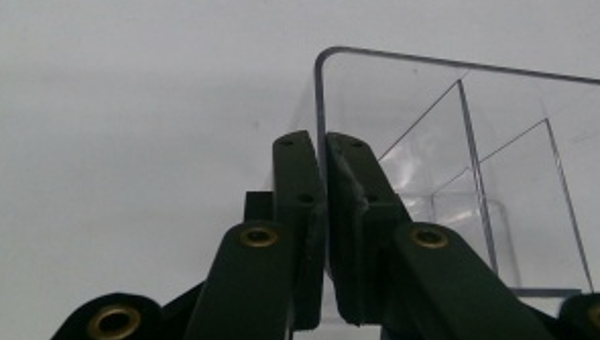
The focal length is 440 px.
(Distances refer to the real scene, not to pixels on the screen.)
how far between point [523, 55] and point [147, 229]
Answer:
Somewhere around 8.9 in.
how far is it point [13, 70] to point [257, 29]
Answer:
Looks like 4.6 in.
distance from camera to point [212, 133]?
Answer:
I'd estimate 8.1 in.
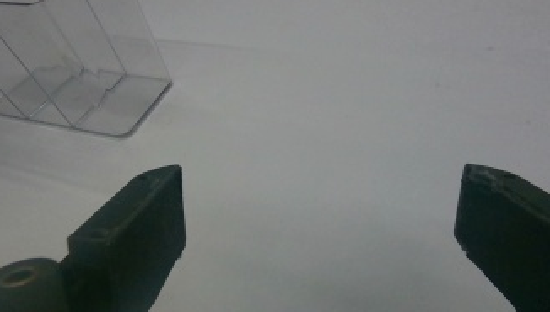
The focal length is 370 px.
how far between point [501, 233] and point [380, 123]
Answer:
Somewhere around 4.9 in.
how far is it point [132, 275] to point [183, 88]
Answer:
Looks like 7.6 in.
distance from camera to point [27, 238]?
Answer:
I'd estimate 7.2 in.
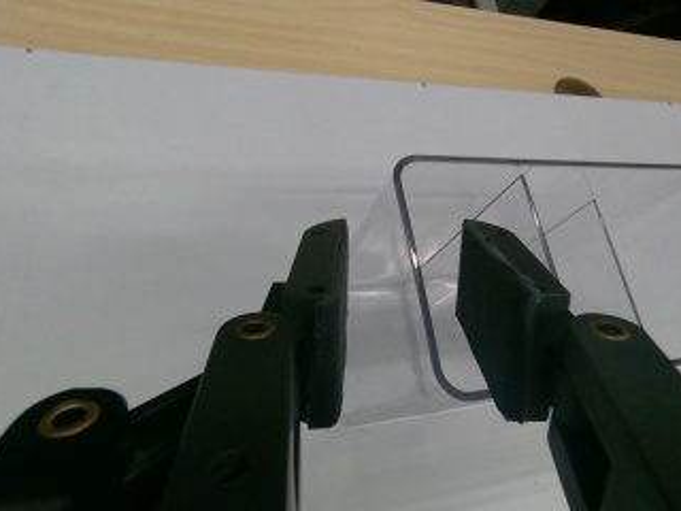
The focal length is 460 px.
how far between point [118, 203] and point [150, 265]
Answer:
Somewhere around 1.2 in.
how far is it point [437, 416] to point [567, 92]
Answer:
Looks like 10.5 in.
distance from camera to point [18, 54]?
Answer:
I'd estimate 8.6 in.
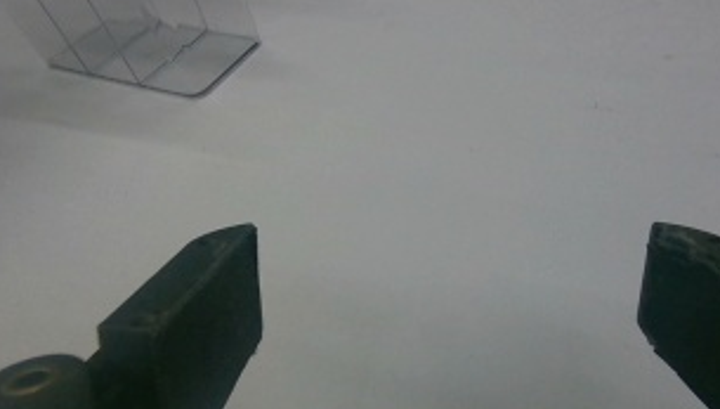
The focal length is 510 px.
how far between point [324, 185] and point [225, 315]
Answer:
Somewhere around 5.1 in.
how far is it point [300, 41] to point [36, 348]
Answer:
Looks like 7.7 in.
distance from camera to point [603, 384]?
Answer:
I'd estimate 5.3 in.
